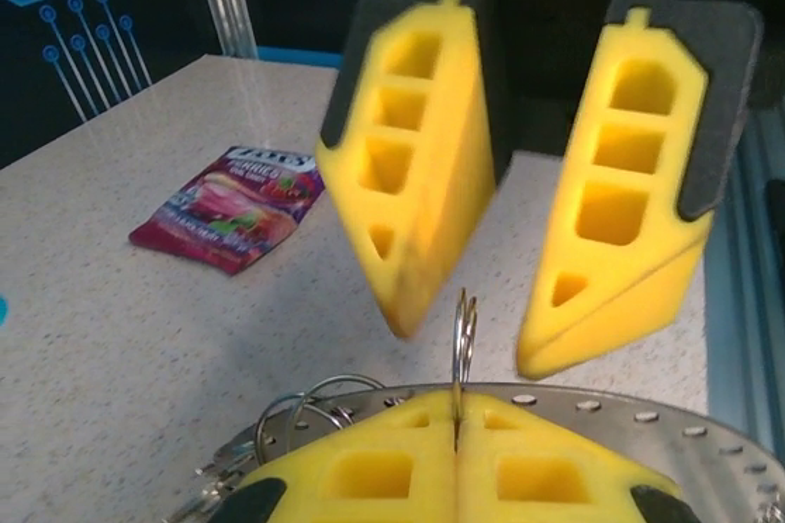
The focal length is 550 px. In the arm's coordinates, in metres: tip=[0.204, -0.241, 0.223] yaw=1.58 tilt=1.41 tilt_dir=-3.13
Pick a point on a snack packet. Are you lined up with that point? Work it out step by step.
Snack packet: pixel (232, 203)
Going straight down, the gripper lands: below the image
Error right in the image ≈ -0.201 m
Error up in the image ≈ 0.332 m
Image right, in the arm's axes = (cos(yaw), sin(yaw)) = (cos(1.58), sin(1.58)) = (-0.009, 1.000)
Image up, in the arm's axes = (-sin(yaw), cos(yaw)) = (-1.000, -0.009)
Move = error right × image right + error up × image up = -0.201 × (-0.009, 1.000) + 0.332 × (-1.000, -0.009) = (-0.330, -0.204) m
Goal = tip + move = (0.204, -0.241) + (-0.330, -0.204) = (-0.126, -0.445) m
Distance to move = √((-0.330)² + (-0.204)²) = 0.388 m
Lined up (within 0.02 m)? 0.388 ≥ 0.02, so no
